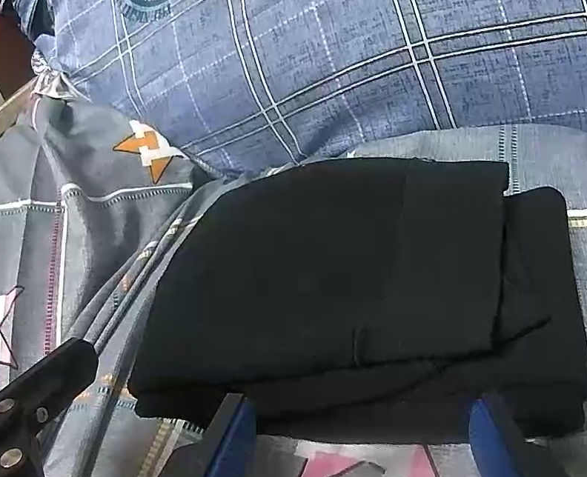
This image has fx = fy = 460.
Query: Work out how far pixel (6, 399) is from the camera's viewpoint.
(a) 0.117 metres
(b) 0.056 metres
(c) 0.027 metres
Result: (a) 0.117 metres
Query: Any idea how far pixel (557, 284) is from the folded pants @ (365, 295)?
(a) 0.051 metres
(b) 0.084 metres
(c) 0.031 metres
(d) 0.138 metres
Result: (b) 0.084 metres
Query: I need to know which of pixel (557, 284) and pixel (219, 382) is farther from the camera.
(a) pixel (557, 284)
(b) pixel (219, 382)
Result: (b) pixel (219, 382)
